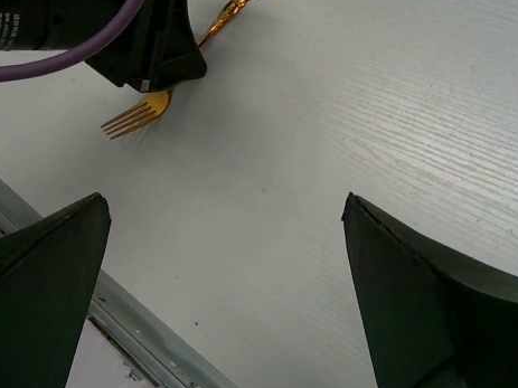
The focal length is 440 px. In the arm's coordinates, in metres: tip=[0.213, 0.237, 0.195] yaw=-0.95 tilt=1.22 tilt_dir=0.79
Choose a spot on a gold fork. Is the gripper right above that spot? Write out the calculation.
Gold fork: pixel (140, 115)
Going straight down, the gripper lands at: (344, 250)
Gap right in the image ≈ -0.181 m
Gap up in the image ≈ 0.128 m
Image right, in the arm's axes = (cos(yaw), sin(yaw)) = (cos(-0.95), sin(-0.95)) = (0.582, -0.813)
Image up, in the arm's axes = (-sin(yaw), cos(yaw)) = (0.813, 0.582)
Move = gap right × image right + gap up × image up = -0.181 × (0.582, -0.813) + 0.128 × (0.813, 0.582) = (-0.001, 0.222) m
Target = tip + move = (0.213, 0.237) + (-0.001, 0.222) = (0.212, 0.459) m
Length of the move = √((-0.001)² + 0.222²) = 0.222 m
Lined up (within 0.02 m)? 0.222 ≥ 0.02, so no
